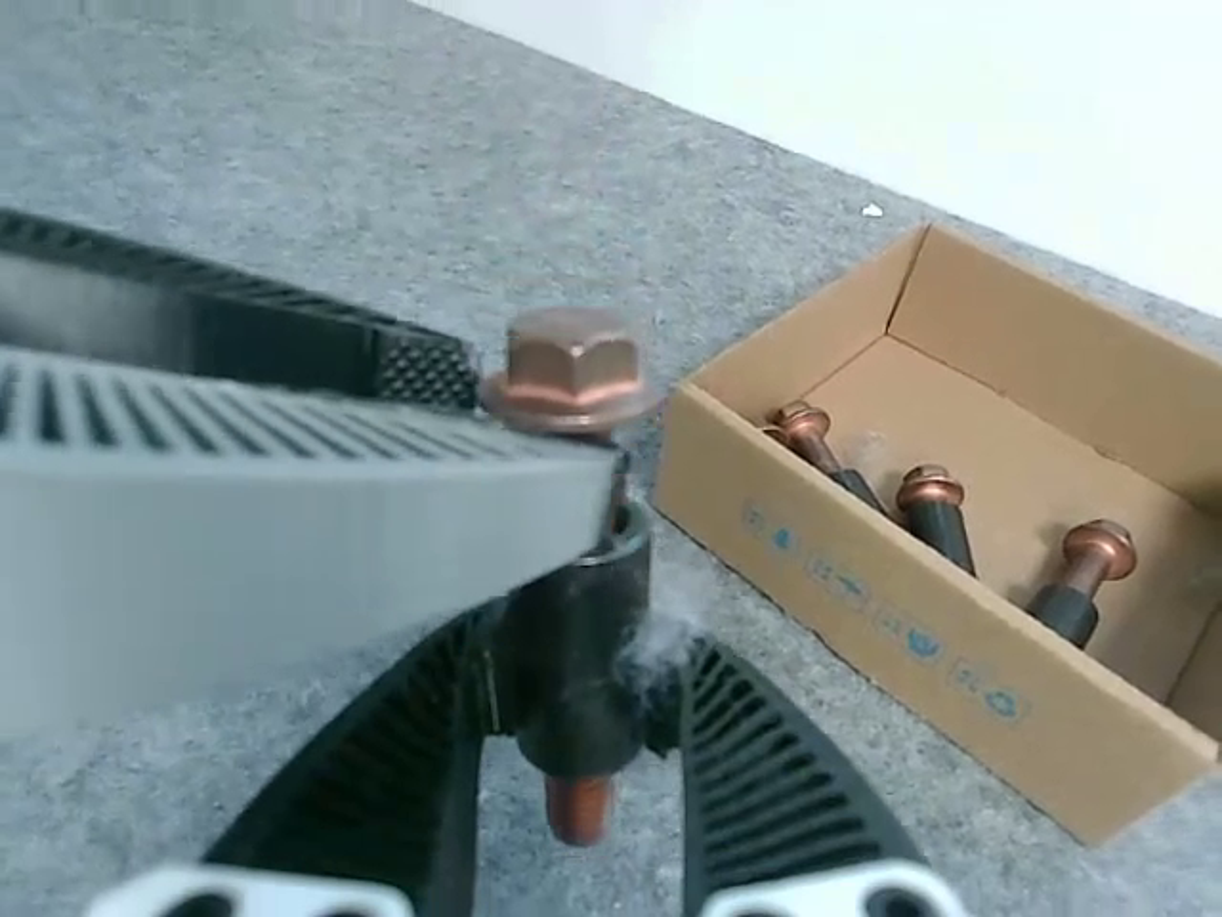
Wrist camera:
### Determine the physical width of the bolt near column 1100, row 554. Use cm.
About 2.1 centimeters

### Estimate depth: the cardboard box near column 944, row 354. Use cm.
About 33.8 centimeters

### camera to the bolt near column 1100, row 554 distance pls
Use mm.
About 264 millimeters

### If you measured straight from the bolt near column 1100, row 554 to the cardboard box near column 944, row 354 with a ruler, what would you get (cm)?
About 10.4 centimeters

